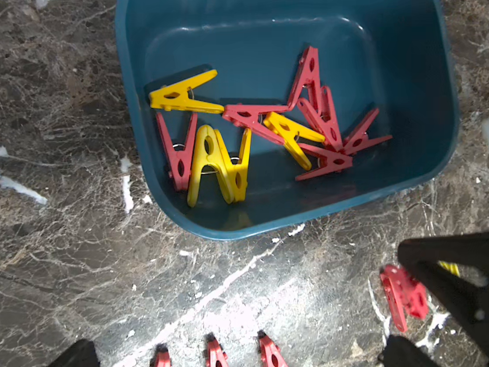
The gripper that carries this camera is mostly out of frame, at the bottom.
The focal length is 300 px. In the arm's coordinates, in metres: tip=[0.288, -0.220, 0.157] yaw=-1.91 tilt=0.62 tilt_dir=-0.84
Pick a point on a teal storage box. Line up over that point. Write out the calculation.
Teal storage box: at (256, 41)
Where the gripper would land: (178, 264)
Gap right in the image ≈ 0.063 m
Gap up in the image ≈ 0.173 m
Image right, in the arm's axes = (cos(yaw), sin(yaw)) = (cos(-1.91), sin(-1.91)) = (-0.333, -0.943)
Image up, in the arm's axes = (-sin(yaw), cos(yaw)) = (0.943, -0.333)
Move = gap right × image right + gap up × image up = 0.063 × (-0.333, -0.943) + 0.173 × (0.943, -0.333) = (0.142, -0.117) m
Goal = tip + move = (0.288, -0.220) + (0.142, -0.117) = (0.430, -0.337) m
Length of the move = √(0.142² + (-0.117)²) = 0.184 m
Lined up to begin with (within 0.02 m)? 0.184 ≥ 0.02, so no
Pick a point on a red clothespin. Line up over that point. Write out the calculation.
Red clothespin: at (402, 296)
Where the gripper would land: (178, 264)
Gap right in the image ≈ 0.211 m
Gap up in the image ≈ -0.040 m
Image right, in the arm's axes = (cos(yaw), sin(yaw)) = (cos(-1.91), sin(-1.91)) = (-0.333, -0.943)
Image up, in the arm's axes = (-sin(yaw), cos(yaw)) = (0.943, -0.333)
Move = gap right × image right + gap up × image up = 0.211 × (-0.333, -0.943) + (-0.040) × (0.943, -0.333) = (-0.108, -0.186) m
Goal = tip + move = (0.288, -0.220) + (-0.108, -0.186) = (0.180, -0.406) m
Length of the move = √((-0.108)² + (-0.186)²) = 0.215 m
Lined up to begin with (within 0.02 m)? 0.215 ≥ 0.02, so no
